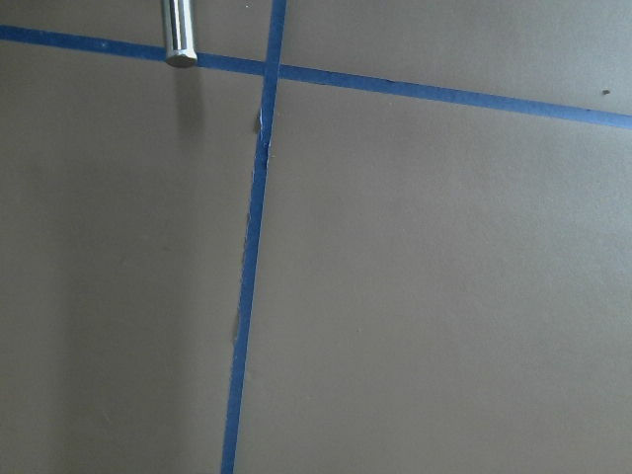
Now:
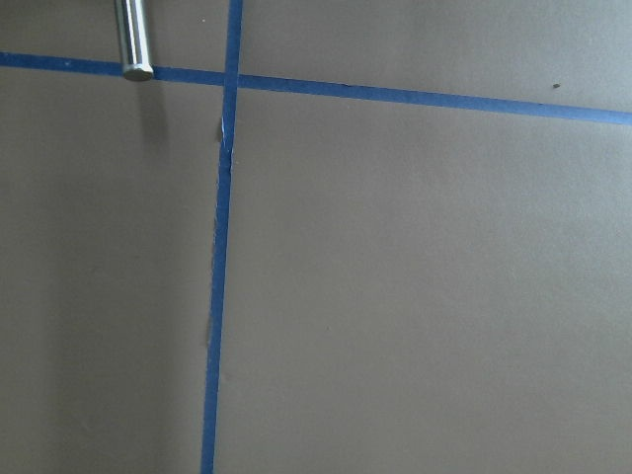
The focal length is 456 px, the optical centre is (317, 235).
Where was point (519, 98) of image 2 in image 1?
[567, 102]
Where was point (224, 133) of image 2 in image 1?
[262, 125]
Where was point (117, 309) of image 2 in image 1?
[144, 301]
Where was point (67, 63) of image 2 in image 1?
[104, 44]
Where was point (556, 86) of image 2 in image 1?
[606, 92]
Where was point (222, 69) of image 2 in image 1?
[263, 58]
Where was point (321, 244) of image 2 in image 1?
[355, 244]
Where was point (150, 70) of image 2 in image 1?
[194, 57]
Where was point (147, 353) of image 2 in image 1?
[173, 346]
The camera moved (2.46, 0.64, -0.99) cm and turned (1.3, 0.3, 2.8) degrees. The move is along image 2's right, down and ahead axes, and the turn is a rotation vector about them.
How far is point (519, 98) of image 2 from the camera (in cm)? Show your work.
Same point in image 1: (567, 102)
Lens distortion: small
Without the rotation = (567, 102) rotated by (-1.3, -0.3, -2.8) degrees = (556, 102)
Disparity in x = 556 - 519 = 37 px
Pixels from centre = 556 - 317 = 239 px
Depth = (focal length · move right - pixels from centre · move ahead) / disparity = (456 · 2.46 - 239 · (-0.99)) / 37 = (1121.76 - (-236.61)) / 37 = 1358.37 / 37 = 36.7 cm
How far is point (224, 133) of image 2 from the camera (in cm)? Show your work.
Same point in image 1: (262, 125)
Lens distortion: small
Without the rotation = (262, 125) rotated by (-1.3, -0.3, -2.8) degrees = (255, 139)
Disparity in x = 255 - 224 = 31 px
Pixels from centre = 255 - 317 = -62 px
Depth = (focal length · move right - pixels from centre · move ahead) / disparity = (456 · 2.46 - (-62) · (-0.99)) / 31 = (1121.76 - 61.38) / 31 = 1060.38 / 31 = 34.2 cm
